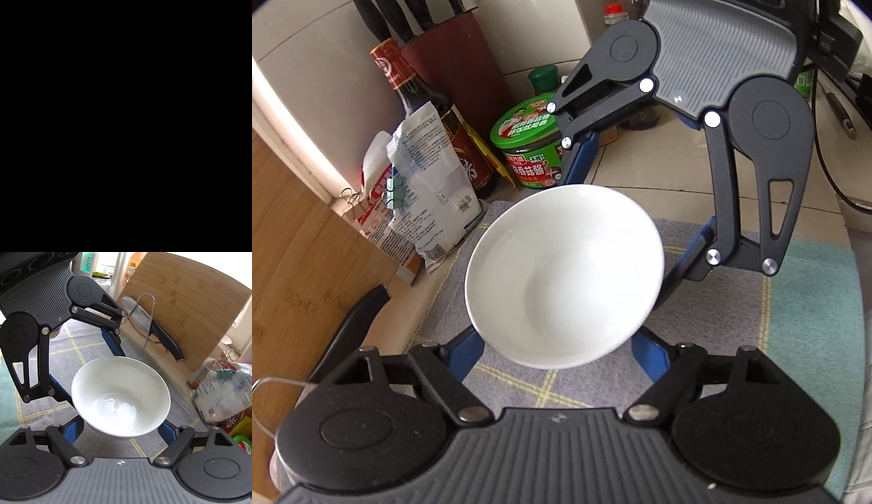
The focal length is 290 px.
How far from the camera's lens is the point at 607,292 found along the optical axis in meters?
0.161

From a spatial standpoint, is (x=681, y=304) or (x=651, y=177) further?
(x=651, y=177)

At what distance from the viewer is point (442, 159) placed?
0.935ft

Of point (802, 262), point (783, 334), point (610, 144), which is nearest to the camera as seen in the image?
point (783, 334)

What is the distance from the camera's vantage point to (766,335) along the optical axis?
0.571ft

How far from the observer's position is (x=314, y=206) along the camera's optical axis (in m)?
0.206

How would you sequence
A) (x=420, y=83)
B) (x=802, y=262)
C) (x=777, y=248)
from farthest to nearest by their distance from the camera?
1. (x=420, y=83)
2. (x=802, y=262)
3. (x=777, y=248)

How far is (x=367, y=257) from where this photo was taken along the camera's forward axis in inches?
9.90

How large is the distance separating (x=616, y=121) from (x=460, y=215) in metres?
0.223

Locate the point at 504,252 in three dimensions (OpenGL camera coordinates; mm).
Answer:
(-34, 5, -175)

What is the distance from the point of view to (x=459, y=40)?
0.892 ft

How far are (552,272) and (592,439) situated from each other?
134 millimetres

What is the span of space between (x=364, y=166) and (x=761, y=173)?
38.5 centimetres

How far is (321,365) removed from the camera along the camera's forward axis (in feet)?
0.619

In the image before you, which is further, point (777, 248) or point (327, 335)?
point (327, 335)

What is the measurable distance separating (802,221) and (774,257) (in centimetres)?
19.1

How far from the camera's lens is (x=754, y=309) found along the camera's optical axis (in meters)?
0.189

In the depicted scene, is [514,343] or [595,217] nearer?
[514,343]

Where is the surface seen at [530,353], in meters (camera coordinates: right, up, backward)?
(-0.014, -0.045, -0.136)

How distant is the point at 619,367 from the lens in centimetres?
20.4

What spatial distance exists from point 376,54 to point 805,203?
48.2 cm

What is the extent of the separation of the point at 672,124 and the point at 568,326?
0.331 meters

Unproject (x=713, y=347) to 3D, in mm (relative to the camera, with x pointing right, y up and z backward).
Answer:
(114, -64, -186)
